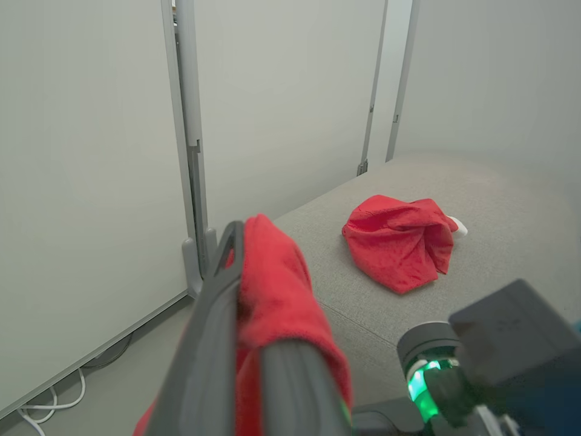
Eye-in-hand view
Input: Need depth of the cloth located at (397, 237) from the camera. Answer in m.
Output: 0.444 m.
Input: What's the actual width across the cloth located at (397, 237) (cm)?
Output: 15.8 cm.
